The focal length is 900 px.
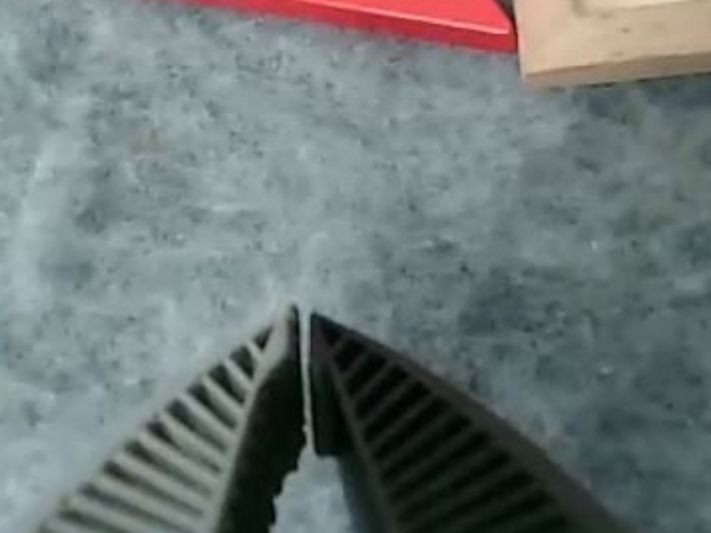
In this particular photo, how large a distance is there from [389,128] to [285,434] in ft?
0.189

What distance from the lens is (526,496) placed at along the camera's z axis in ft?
0.301

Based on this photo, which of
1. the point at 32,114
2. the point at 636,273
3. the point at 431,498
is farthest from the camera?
the point at 32,114

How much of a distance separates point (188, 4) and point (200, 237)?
0.141 feet

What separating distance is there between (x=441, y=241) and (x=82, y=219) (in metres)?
0.063

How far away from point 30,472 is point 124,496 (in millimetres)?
68

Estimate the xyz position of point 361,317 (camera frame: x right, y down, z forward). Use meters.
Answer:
(0.001, 0.008, 0.150)

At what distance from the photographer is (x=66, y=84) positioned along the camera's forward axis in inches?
6.44

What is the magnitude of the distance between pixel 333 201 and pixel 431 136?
0.020 meters

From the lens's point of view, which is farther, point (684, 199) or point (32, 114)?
point (32, 114)

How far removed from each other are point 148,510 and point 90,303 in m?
0.071

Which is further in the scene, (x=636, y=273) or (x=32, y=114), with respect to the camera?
(x=32, y=114)

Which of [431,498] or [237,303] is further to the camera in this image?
[237,303]

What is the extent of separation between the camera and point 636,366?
0.462 ft

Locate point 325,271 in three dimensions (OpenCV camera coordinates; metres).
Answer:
(-0.005, 0.001, 0.151)

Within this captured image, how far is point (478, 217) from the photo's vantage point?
0.485 feet

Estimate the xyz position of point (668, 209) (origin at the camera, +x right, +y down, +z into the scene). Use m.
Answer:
(0.050, -0.009, 0.143)

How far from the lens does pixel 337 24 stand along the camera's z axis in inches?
6.17

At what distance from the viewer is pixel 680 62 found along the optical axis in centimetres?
14.1

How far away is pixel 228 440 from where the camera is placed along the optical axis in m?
0.102

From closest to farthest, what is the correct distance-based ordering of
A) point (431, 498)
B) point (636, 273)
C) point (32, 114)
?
1. point (431, 498)
2. point (636, 273)
3. point (32, 114)

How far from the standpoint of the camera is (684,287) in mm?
141

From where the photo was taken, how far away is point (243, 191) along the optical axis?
0.155 meters
